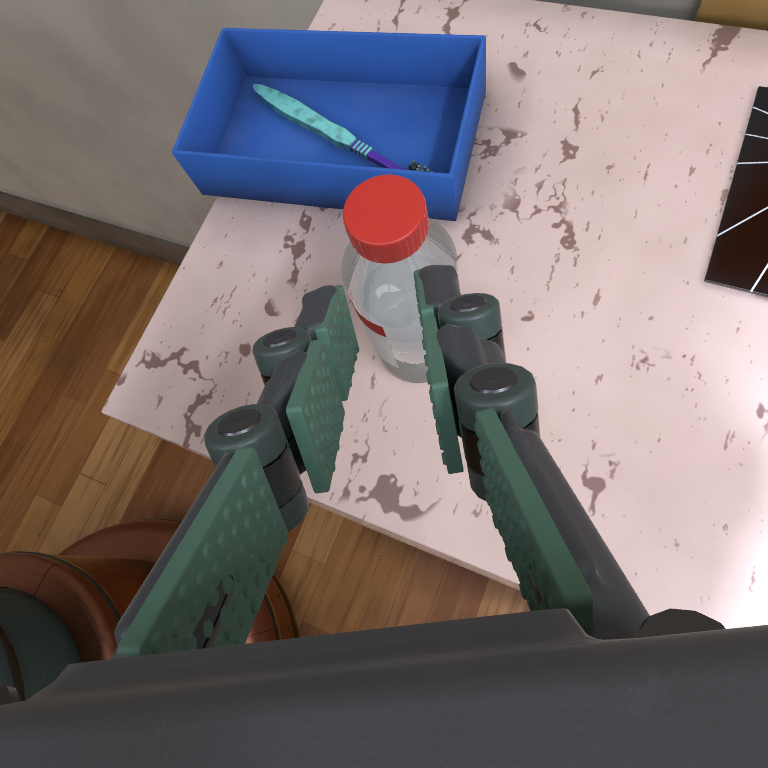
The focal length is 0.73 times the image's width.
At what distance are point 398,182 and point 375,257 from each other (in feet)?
0.102

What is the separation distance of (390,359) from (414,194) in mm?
108

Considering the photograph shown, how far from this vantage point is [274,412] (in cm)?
11.9

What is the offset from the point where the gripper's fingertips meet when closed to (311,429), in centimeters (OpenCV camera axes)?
(-1.6, 2.4, -4.5)

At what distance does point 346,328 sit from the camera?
0.592ft

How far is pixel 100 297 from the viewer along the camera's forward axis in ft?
4.590

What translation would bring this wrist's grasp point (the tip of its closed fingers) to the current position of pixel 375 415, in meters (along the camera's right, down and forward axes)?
(-0.005, 0.033, 0.173)

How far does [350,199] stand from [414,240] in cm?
3.1

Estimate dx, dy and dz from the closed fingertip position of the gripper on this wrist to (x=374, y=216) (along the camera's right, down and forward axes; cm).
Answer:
(-0.4, -5.2, 5.4)

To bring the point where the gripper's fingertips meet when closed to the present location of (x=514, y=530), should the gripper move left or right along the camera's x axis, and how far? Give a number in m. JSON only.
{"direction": "right", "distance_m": 0.020}

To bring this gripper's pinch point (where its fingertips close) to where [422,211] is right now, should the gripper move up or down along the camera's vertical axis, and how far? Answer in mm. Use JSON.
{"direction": "up", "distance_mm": 53}

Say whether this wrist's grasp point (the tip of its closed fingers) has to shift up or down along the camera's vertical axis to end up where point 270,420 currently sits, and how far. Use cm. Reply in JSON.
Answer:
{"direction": "down", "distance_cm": 2.1}

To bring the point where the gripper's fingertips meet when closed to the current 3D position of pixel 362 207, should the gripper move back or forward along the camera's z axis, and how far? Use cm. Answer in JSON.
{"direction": "forward", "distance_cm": 5.6}

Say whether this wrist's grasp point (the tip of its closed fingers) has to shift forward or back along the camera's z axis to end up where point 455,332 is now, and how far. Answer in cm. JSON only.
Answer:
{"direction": "back", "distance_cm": 3.3}

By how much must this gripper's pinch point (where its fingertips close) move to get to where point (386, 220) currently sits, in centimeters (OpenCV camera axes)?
(0.1, -5.0, 5.2)

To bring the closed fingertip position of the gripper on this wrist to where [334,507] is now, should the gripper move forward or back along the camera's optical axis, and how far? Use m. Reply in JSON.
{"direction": "forward", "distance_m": 0.160}

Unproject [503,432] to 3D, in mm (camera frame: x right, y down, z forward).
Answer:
(21, 8, 98)

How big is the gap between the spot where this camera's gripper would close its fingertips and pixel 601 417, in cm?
19.7

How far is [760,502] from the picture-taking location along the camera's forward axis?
0.963 ft

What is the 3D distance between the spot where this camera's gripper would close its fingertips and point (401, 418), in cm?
17.4
